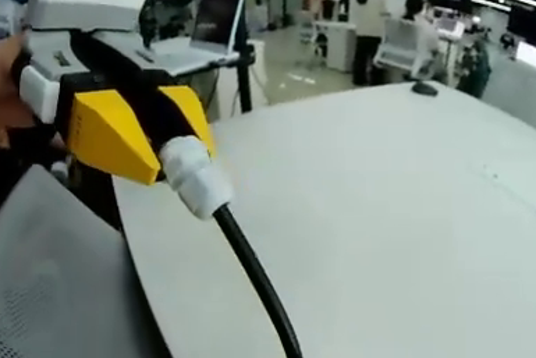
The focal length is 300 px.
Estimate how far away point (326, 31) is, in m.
3.592
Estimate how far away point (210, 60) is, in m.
0.537
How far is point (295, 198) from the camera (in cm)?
41.6
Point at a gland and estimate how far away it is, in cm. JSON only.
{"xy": [196, 177], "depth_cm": 10.1}
